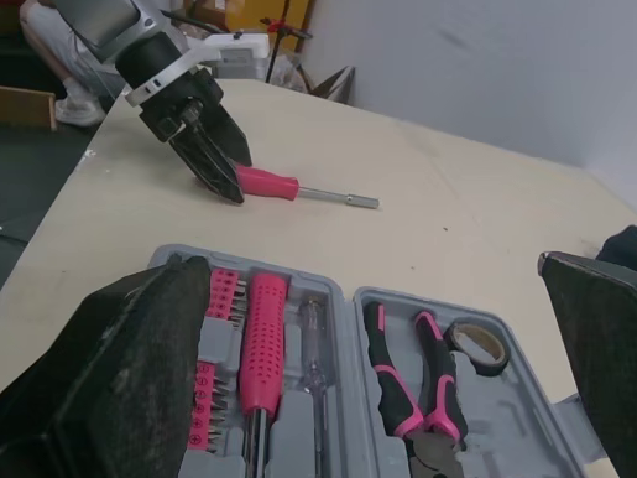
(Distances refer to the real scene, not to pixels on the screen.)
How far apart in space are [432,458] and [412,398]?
0.035 metres

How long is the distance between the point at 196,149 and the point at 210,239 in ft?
0.256

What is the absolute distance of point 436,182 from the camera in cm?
61.2

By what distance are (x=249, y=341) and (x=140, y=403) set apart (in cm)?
20.3

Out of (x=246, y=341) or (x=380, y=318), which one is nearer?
(x=246, y=341)

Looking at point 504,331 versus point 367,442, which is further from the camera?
point 504,331

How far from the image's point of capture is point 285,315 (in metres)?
0.303

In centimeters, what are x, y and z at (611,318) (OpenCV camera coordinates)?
(4.6, 1.2, 7.3)

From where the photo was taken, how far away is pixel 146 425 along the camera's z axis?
0.069m

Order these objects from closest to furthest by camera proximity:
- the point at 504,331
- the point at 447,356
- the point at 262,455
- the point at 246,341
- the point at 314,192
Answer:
the point at 262,455 < the point at 246,341 < the point at 447,356 < the point at 504,331 < the point at 314,192

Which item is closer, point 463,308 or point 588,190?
point 463,308

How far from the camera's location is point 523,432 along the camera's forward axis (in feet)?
0.930

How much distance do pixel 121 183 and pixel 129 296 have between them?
341 millimetres

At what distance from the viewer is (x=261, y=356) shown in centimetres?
25.8

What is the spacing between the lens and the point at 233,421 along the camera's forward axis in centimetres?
23.3

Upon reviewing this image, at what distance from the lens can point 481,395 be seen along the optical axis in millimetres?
300

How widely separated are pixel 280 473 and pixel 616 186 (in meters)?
0.879

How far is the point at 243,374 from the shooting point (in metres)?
0.250

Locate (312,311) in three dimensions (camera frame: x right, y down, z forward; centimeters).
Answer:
(-0.3, 4.6, 31.1)

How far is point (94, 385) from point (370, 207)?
0.444 metres

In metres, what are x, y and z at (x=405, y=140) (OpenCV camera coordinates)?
(0.130, -0.146, 0.716)

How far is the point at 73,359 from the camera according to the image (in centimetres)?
6.2

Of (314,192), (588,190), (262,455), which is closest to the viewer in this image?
(262,455)
